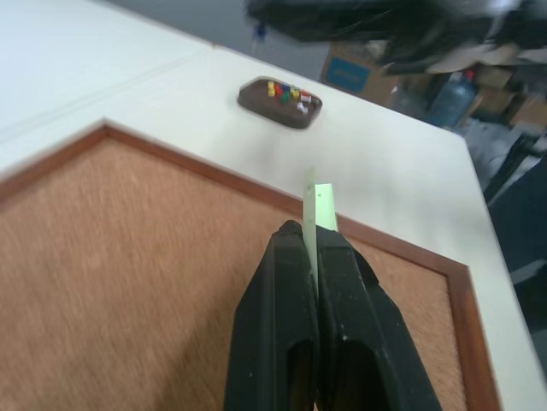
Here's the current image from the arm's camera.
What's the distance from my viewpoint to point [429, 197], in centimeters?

Roughly 32.6cm

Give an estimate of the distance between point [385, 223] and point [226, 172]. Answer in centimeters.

Roughly 13.2cm

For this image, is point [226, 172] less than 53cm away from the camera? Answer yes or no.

Yes

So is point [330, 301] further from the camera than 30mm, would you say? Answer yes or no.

Yes

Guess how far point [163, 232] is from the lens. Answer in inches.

Roughly 7.6in

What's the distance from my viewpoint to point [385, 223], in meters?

Roughly 0.271m

